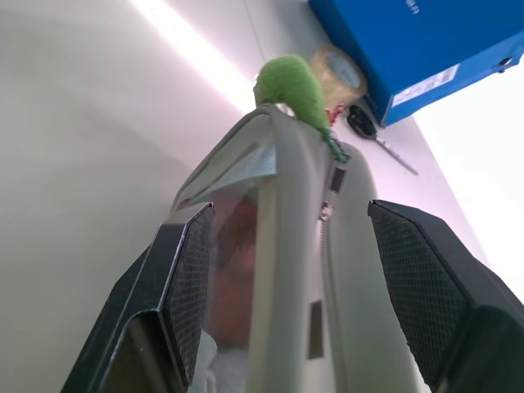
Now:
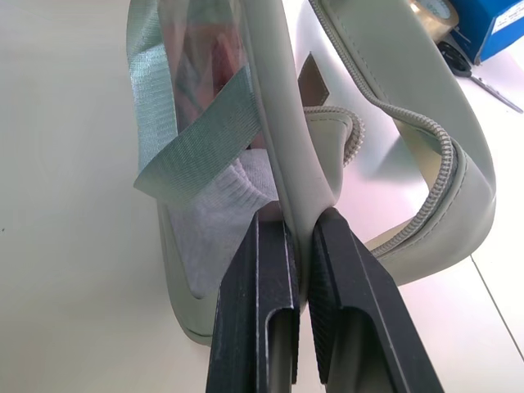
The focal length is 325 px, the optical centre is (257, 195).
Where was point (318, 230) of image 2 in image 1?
on the gripper
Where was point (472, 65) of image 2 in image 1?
[378, 129]
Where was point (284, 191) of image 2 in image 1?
moved
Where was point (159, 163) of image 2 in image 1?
moved
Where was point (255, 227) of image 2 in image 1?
on the gripper
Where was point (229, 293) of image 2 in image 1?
on the gripper
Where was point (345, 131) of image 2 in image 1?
moved
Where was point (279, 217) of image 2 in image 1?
on the gripper
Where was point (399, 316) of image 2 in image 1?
on the gripper
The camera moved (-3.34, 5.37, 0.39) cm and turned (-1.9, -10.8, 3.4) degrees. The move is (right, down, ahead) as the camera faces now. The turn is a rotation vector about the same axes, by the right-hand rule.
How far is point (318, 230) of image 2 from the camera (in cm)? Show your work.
Match in image 1: it moves with the camera, so can't triangulate
Estimated depth ≈ 7.4 cm
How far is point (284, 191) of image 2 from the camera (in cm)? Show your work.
Match in image 1: it moved, so can't triangulate
Estimated depth ≈ 7.6 cm
